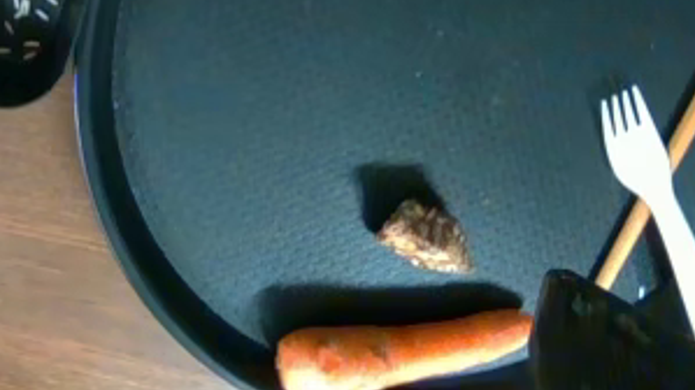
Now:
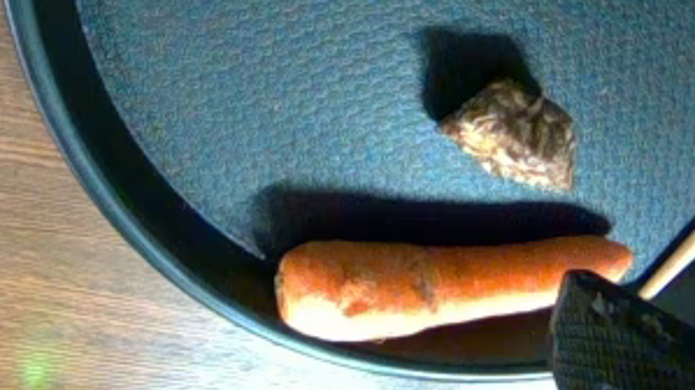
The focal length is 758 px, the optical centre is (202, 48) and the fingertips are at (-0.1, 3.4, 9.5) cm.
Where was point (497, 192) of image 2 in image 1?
[428, 281]
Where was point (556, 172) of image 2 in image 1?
[455, 258]
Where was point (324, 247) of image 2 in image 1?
[307, 330]
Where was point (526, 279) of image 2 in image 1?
[457, 341]
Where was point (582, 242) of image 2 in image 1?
[492, 317]
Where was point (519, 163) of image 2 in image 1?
[427, 254]
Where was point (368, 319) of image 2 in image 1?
[341, 377]
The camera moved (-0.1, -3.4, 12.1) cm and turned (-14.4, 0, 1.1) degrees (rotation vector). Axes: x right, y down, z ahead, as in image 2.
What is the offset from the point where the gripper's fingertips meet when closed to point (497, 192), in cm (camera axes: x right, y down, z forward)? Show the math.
Match in image 1: (428, 281)
Lens distortion: small
With the camera's turn undone = (428, 281) rotated by (14.4, 0, -1.1) degrees = (421, 79)
Shift in y = 79 - 192 = -113 px
Pixels from centre = 79 - 48 = 31 px
Depth = (focal length × move down - pixels from centre × move ahead) / shift = (758 × (-3.4) - 31 × 12.1) / (-113) = (-2577.2 - 375.1) / (-113) = -2952.3 / (-113) = 26.1 cm
Right of the camera ≈ 10.3 cm
Down from the camera ≈ 5.1 cm
Offset = (right, down, depth) - fingertips = (10.3, 5.1, 26.1) - (-0.1, 3.4, 9.5) = (10.4, 1.7, 16.6) cm
Between the fingers? no
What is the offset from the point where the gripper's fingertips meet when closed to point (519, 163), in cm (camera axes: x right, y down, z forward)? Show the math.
Match in image 1: (427, 254)
Lens distortion: small
With the camera's turn undone = (427, 254) rotated by (14.4, 0, -1.1) degrees = (421, 54)
Shift in y = 54 - 163 = -109 px
Pixels from centre = 54 - 48 = 6 px
Depth = (focal length × move down - pixels from centre × move ahead) / shift = (758 × (-3.4) - 6 × 12.1) / (-109) = (-2577.2 - 72.6) / (-109) = -2649.8 / (-109) = 24.3 cm
Right of the camera = (x - centre x) × depth / focal length = (519 - 202) × 24.3 / 758 = 10.2 cm
Down from the camera = (y - centre y) × depth / focal length = (163 - 48) × 24.3 / 758 = 3.7 cm
Offset = (right, down, depth) - fingertips = (10.2, 3.7, 24.3) - (-0.1, 3.4, 9.5) = (10.3, 0.3, 14.8) cm
Between the fingers? no
